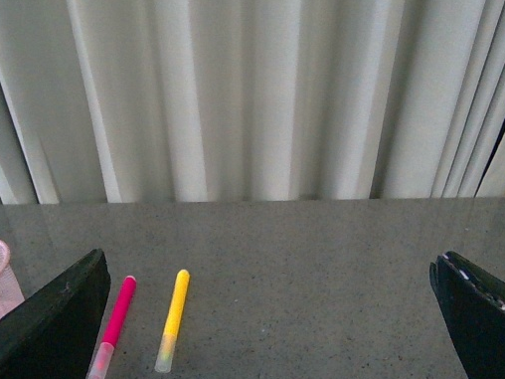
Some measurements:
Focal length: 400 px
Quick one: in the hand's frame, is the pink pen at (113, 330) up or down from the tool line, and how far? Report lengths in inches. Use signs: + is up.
-11.4
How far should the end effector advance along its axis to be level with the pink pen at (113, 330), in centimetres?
20.6
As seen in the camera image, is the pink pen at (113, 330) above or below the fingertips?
below
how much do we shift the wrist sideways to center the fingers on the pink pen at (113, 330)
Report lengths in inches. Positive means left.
5.3
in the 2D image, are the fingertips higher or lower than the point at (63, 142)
lower
